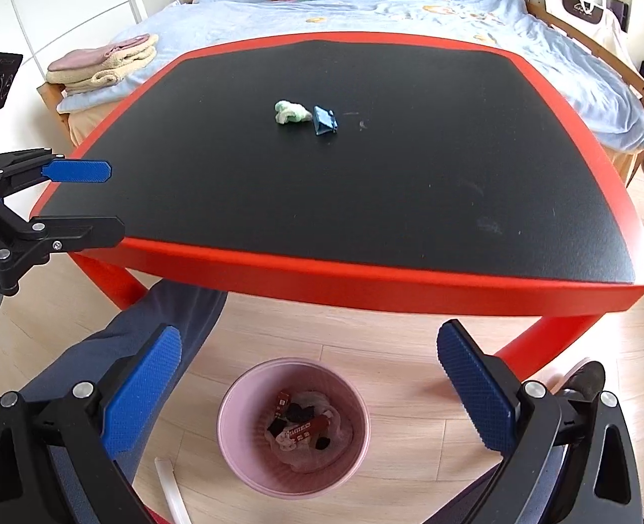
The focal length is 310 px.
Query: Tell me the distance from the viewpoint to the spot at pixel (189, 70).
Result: roughly 44.6 cm
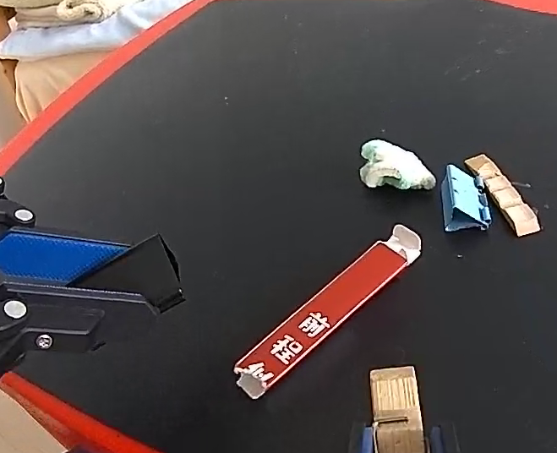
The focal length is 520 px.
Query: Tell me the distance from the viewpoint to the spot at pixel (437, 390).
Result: roughly 17.2 cm
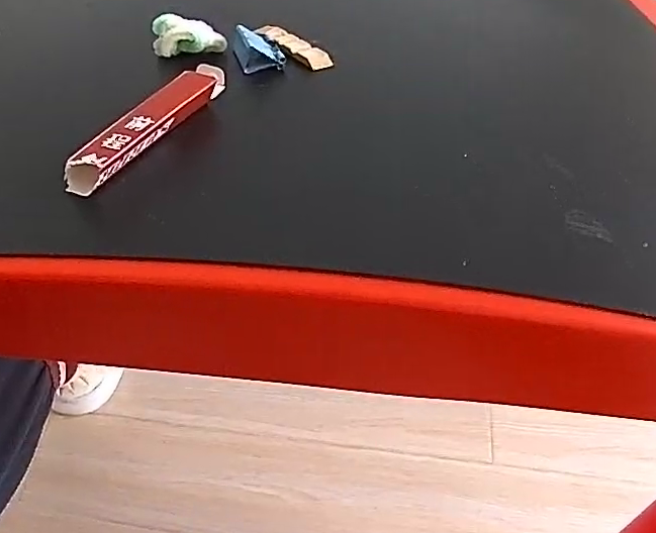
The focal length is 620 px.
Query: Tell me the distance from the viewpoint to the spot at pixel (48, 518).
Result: roughly 58.7 cm
